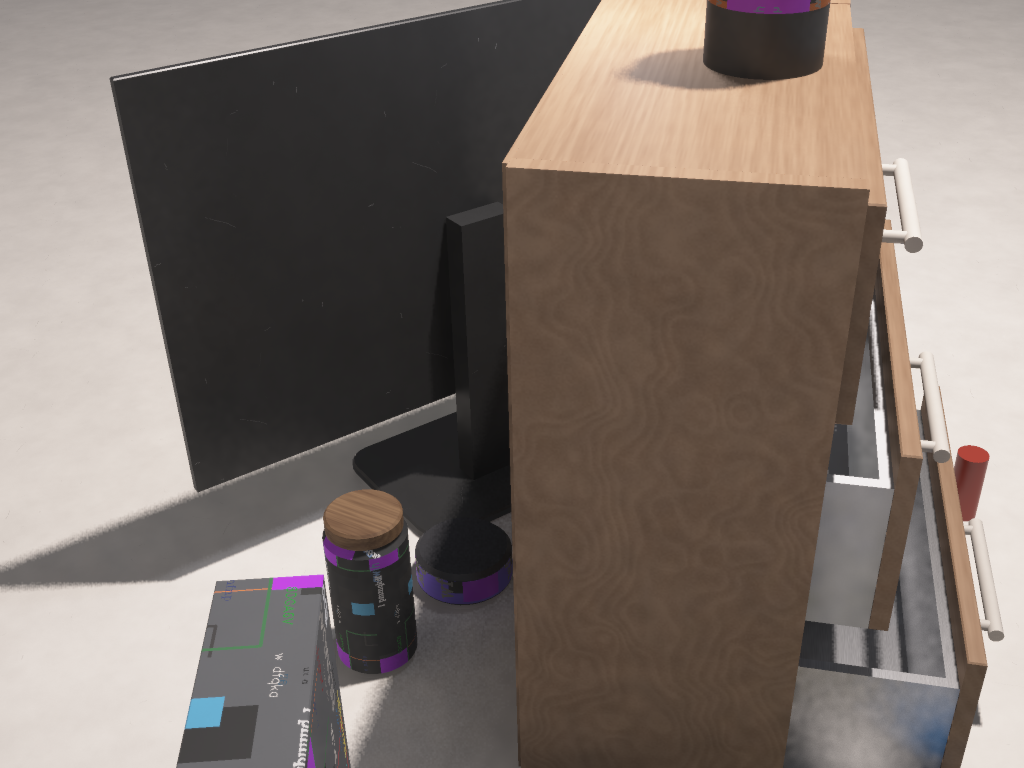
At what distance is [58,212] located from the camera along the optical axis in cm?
175.0

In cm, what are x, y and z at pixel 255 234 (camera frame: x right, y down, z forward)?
(-20.2, -11.8, 91.4)

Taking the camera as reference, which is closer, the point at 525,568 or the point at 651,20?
the point at 525,568

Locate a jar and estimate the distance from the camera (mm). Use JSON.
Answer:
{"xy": [370, 581], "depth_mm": 877}

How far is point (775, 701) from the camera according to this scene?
75.7 cm

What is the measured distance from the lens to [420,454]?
3.863ft

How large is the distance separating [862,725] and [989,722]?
16.3 centimetres

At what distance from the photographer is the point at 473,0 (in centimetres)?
279.2

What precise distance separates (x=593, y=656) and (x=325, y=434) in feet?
1.226

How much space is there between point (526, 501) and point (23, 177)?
4.803 feet

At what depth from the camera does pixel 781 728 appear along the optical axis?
2.521ft

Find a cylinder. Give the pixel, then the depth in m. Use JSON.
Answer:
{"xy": [970, 478], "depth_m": 1.058}

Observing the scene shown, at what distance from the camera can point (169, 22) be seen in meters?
2.678

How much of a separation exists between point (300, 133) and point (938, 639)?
0.594 m

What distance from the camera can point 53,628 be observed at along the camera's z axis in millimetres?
989

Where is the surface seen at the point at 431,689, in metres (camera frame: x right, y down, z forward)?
(-0.064, 0.242, 0.921)

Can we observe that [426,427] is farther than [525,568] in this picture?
Yes

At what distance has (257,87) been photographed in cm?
86.3

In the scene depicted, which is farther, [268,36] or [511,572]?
[268,36]
